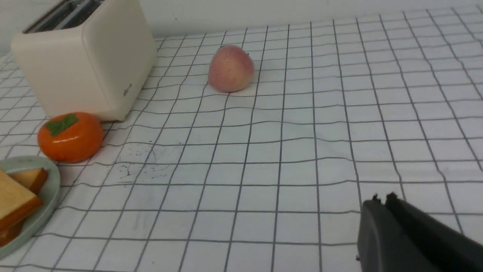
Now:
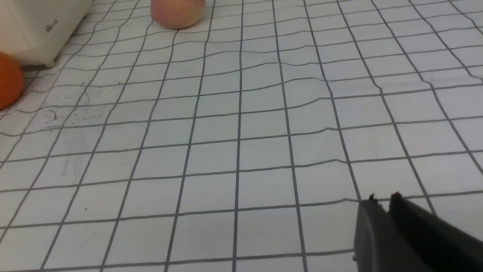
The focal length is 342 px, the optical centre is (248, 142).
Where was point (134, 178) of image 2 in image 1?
[192, 239]
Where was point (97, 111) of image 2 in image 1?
[162, 170]
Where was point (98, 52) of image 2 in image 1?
[161, 109]
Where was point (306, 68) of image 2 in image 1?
[338, 146]
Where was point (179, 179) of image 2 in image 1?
[227, 244]
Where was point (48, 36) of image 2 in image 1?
[124, 99]
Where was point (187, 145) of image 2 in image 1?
[234, 212]
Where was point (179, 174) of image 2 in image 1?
[227, 239]
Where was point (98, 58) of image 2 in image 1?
[162, 116]
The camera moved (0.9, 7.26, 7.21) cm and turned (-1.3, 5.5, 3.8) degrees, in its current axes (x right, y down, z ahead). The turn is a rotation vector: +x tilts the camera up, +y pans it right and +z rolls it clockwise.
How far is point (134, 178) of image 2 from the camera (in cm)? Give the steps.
In image 1: (192, 239)
Lens distortion: small
Without the rotation = (192, 239) rotated by (1.3, -5.5, -3.8) degrees = (165, 237)
Parallax in y = 237 - 178 = 59 px
Pixels from centre = 237 - 142 = 95 px
Depth = (focal length × move down - pixels from centre × move ahead) / parallax = (342 × 7.26 - 95 × 7.21) / 59 = (2482.92 - 684.95) / 59 = 1797.97 / 59 = 30.5 cm
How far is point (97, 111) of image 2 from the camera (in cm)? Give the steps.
In image 1: (162, 170)
Lens distortion: small
Without the rotation = (162, 170) rotated by (1.3, -5.5, -3.8) degrees = (128, 170)
Parallax in y = 170 - 111 = 59 px
Pixels from centre = 170 - 142 = 28 px
Depth = (focal length × move down - pixels from centre × move ahead) / parallax = (342 × 7.26 - 28 × 7.21) / 59 = (2482.92 - 201.88) / 59 = 2281.04 / 59 = 38.7 cm
